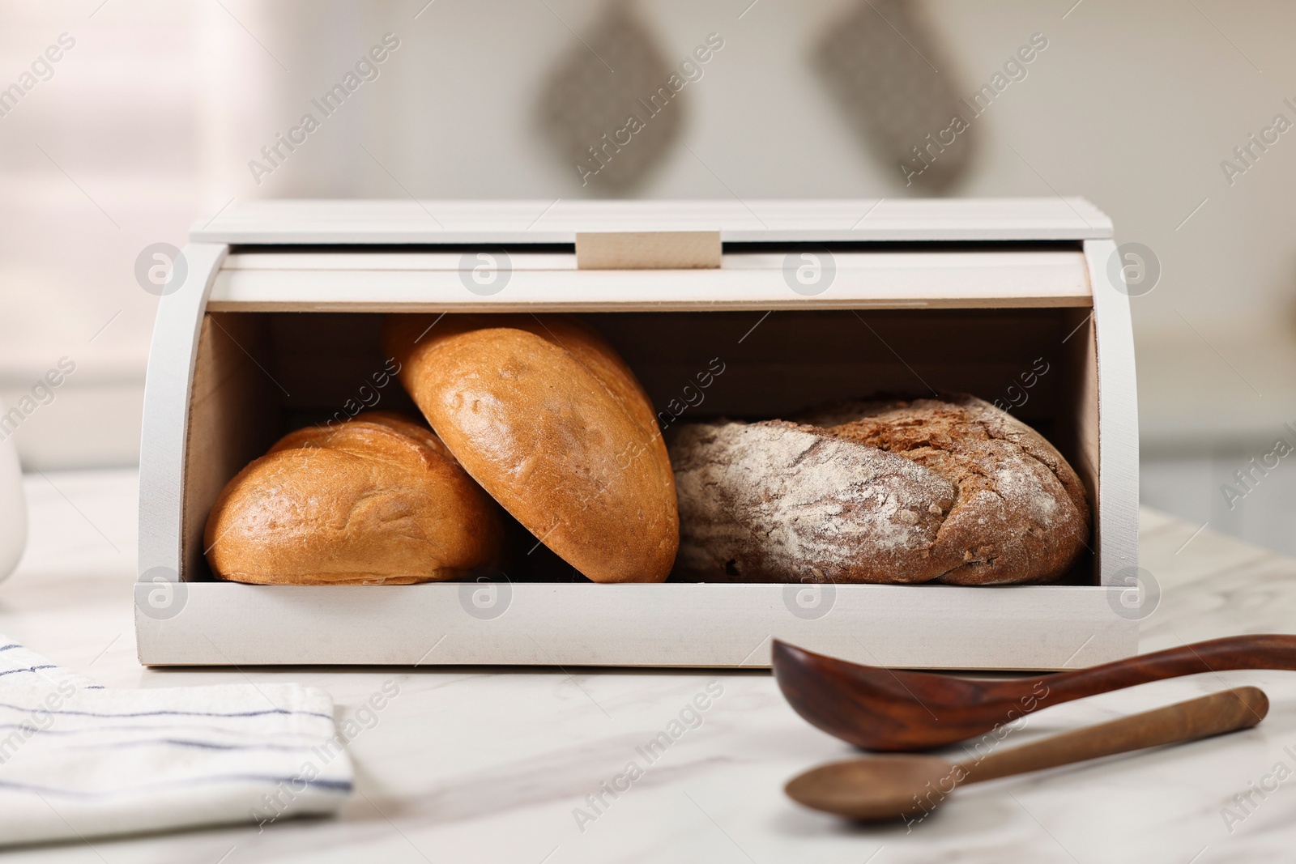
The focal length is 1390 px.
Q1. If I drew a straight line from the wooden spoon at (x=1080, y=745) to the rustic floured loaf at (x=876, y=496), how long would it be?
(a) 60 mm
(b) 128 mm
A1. b

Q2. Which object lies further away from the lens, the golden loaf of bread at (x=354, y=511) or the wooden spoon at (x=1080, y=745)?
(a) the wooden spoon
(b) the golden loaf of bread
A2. b

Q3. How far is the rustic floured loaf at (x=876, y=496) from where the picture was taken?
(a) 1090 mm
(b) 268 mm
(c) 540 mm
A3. c

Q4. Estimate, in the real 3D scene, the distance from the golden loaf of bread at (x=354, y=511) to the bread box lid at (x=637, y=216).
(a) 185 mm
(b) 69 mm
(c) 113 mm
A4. a

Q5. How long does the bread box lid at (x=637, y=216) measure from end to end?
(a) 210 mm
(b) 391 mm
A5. b

